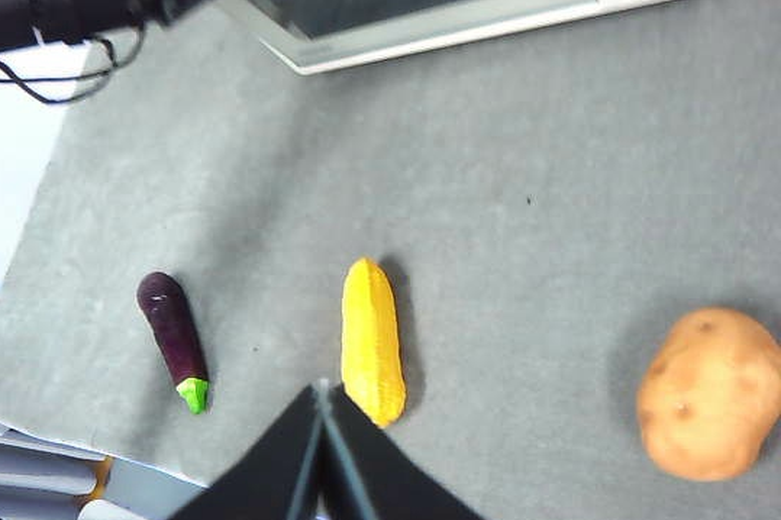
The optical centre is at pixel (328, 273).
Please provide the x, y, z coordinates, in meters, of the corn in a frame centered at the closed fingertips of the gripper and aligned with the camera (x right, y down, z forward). [0.034, 0.025, 0.351]
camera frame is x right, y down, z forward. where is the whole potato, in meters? [0.191, 0.061, 0.329]
